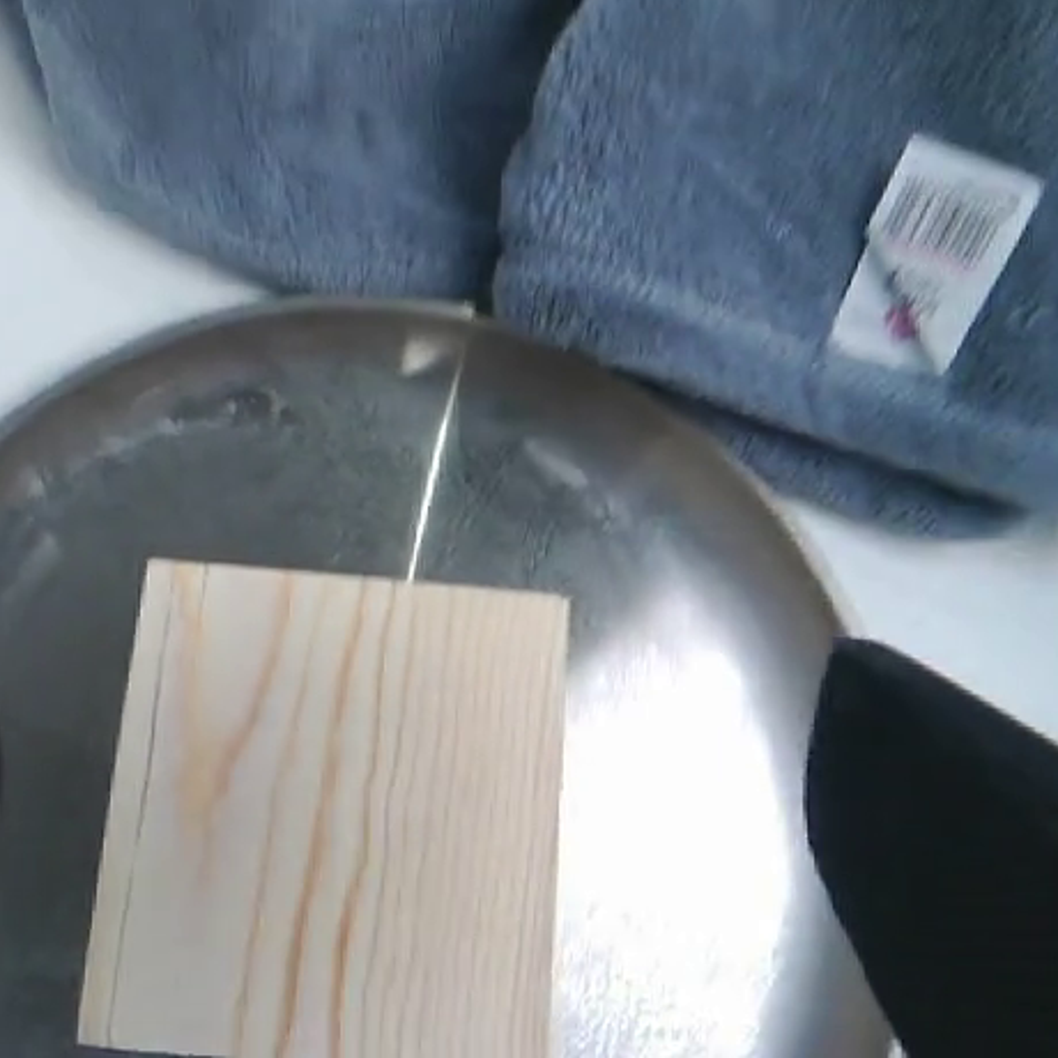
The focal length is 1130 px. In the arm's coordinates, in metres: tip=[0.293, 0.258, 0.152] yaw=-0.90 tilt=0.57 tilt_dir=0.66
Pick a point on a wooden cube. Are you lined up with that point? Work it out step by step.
Wooden cube: at (334, 806)
Where the gripper would land: (382, 751)
Error right in the image ≈ -0.007 m
Error up in the image ≈ -0.009 m
Image right, in the arm's axes = (cos(yaw), sin(yaw)) = (cos(-0.90), sin(-0.90)) = (0.622, -0.783)
Image up, in the arm's axes = (-sin(yaw), cos(yaw)) = (0.783, 0.622)
Move = error right × image right + error up × image up = -0.007 × (0.622, -0.783) + (-0.009) × (0.783, 0.622) = (-0.011, 0.000) m
Goal = tip + move = (0.293, 0.258) + (-0.011, 0.000) = (0.282, 0.258) m
Length of the move = √((-0.011)² + 0.000²) = 0.011 m
Lined up (within 0.02 m)? 0.011 < 0.02, so yes
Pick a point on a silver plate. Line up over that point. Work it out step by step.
Silver plate: at (208, 449)
Where the gripper would land: (382, 751)
Error right in the image ≈ -0.044 m
Error up in the image ≈ 0.070 m
Image right, in the arm's axes = (cos(yaw), sin(yaw)) = (cos(-0.90), sin(-0.90)) = (0.622, -0.783)
Image up, in the arm's axes = (-sin(yaw), cos(yaw)) = (0.783, 0.622)
Move = error right × image right + error up × image up = -0.044 × (0.622, -0.783) + 0.070 × (0.783, 0.622) = (0.027, 0.078) m
Goal = tip + move = (0.293, 0.258) + (0.027, 0.078) = (0.320, 0.336) m
Length of the move = √(0.027² + 0.078²) = 0.083 m
Lined up before moving (within 0.02 m)? 0.083 ≥ 0.02, so no
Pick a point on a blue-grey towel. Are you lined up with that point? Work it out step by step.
Blue-grey towel: at (691, 231)
Where the gripper would land: (382, 751)
Error right in the image ≈ 0.067 m
Error up in the image ≈ 0.112 m
Image right, in the arm's axes = (cos(yaw), sin(yaw)) = (cos(-0.90), sin(-0.90)) = (0.622, -0.783)
Image up, in the arm's axes = (-sin(yaw), cos(yaw)) = (0.783, 0.622)
Move = error right × image right + error up × image up = 0.067 × (0.622, -0.783) + 0.112 × (0.783, 0.622) = (0.129, 0.017) m
Goal = tip + move = (0.293, 0.258) + (0.129, 0.017) = (0.422, 0.275) m
Length of the move = √(0.129² + 0.017²) = 0.130 m
Lined up (within 0.02 m)? 0.130 ≥ 0.02, so no
